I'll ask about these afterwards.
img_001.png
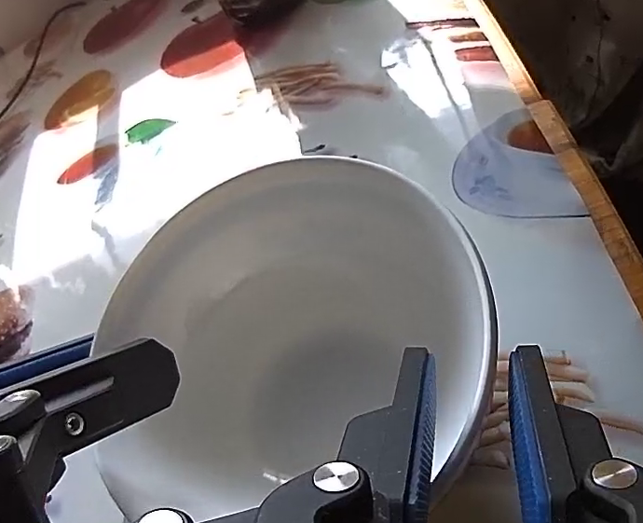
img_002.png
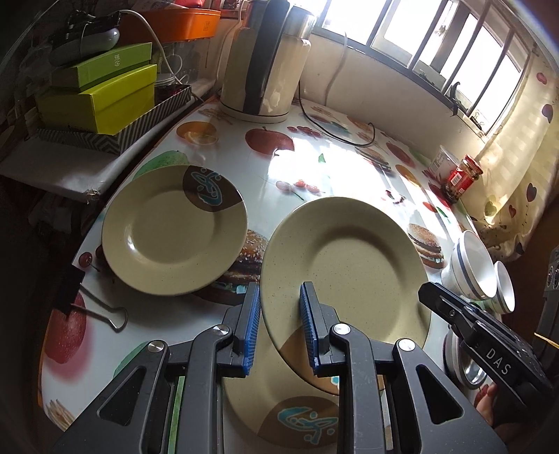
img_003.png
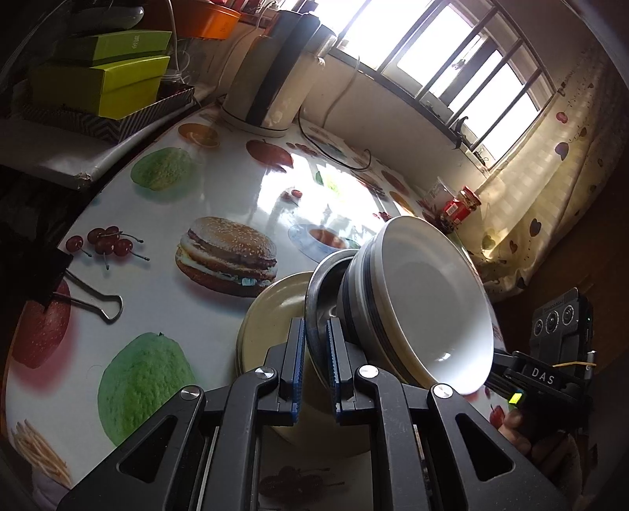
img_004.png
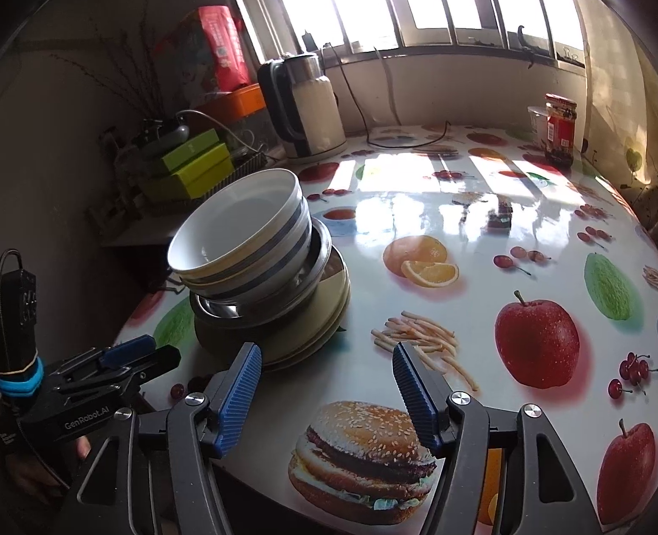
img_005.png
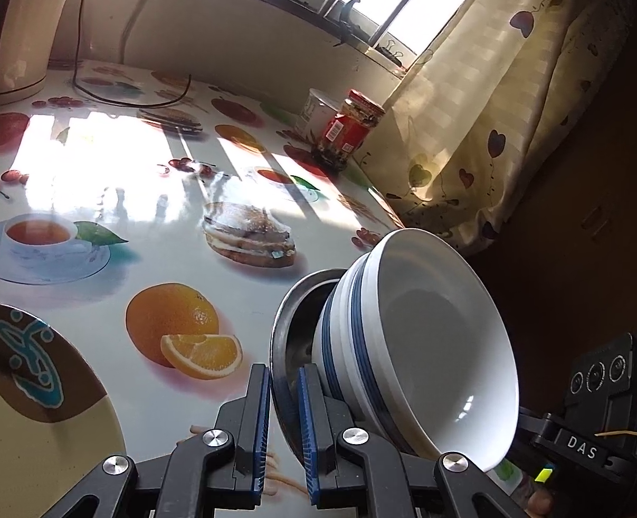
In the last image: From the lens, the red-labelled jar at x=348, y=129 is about 47 centimeters away.
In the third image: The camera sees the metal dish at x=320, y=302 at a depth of 13 centimeters.
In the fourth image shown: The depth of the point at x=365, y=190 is 37 centimeters.
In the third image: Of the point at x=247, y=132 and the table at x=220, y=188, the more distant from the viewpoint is the point at x=247, y=132.
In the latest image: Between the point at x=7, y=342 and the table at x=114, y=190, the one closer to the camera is the point at x=7, y=342.
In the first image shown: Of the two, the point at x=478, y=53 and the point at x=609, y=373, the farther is the point at x=478, y=53.
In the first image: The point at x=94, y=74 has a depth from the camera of 41 centimeters.
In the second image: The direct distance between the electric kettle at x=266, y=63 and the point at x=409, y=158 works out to 47 centimeters.
